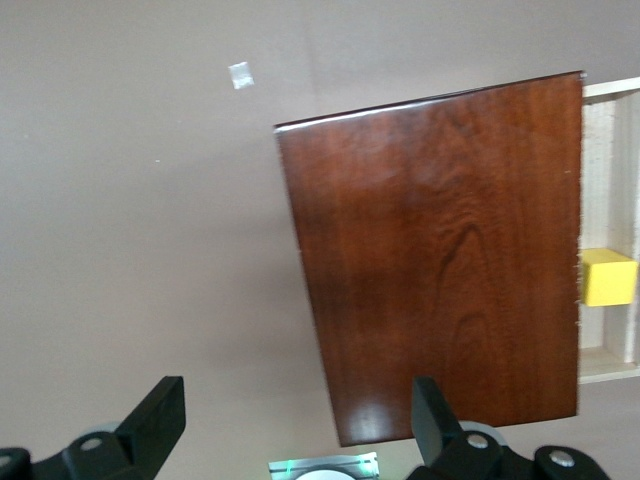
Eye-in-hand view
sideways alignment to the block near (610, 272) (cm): 30.8 to the right
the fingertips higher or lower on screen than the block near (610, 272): lower
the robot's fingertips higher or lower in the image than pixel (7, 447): higher
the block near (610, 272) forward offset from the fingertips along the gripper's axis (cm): 23.7
